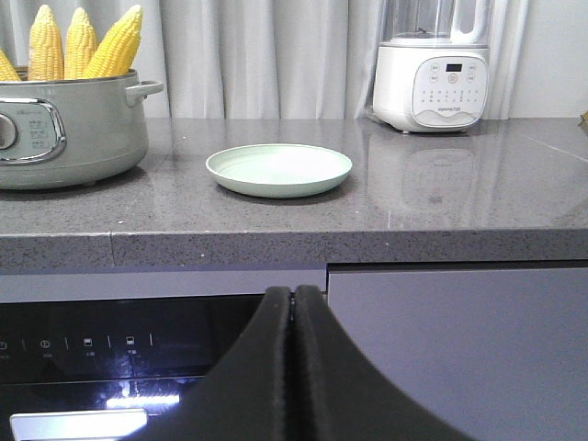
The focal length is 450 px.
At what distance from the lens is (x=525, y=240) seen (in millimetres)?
513

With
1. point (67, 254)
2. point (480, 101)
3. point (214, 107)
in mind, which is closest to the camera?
point (67, 254)

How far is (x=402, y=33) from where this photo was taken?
3.212ft

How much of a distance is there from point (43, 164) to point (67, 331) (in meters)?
0.194

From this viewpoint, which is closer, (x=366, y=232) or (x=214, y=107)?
(x=366, y=232)

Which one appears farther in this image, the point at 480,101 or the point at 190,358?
the point at 480,101

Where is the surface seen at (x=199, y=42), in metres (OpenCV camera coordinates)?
(-0.213, -0.361, 1.016)

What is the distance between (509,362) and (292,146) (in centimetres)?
42.8

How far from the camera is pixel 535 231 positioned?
1.671ft

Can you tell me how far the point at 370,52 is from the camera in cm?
104.3

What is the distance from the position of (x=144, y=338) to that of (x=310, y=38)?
0.760 m

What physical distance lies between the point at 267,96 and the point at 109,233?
68.6 cm

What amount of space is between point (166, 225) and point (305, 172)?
0.252 metres

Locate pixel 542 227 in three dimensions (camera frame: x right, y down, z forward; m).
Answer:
(0.273, 0.024, 0.511)

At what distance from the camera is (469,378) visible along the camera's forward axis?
23.37 inches

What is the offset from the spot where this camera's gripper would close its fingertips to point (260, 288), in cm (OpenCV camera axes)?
(-4.1, 6.6, 40.3)

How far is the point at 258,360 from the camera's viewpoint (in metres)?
0.082

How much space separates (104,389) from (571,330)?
580 mm

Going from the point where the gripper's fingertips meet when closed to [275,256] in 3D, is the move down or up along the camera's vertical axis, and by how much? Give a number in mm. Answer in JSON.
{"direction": "down", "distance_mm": 26}

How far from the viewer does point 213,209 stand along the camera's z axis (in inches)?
21.22

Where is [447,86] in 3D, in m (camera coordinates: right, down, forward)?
(0.288, -0.226, 0.873)

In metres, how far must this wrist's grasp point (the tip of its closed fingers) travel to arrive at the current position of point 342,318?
0.435

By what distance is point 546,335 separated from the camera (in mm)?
576

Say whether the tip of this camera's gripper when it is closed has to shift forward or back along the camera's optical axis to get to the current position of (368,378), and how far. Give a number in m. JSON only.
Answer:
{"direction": "back", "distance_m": 0.042}

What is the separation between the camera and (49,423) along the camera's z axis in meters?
0.571

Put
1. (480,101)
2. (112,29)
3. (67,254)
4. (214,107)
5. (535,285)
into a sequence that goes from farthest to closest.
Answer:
(214,107)
(480,101)
(112,29)
(535,285)
(67,254)
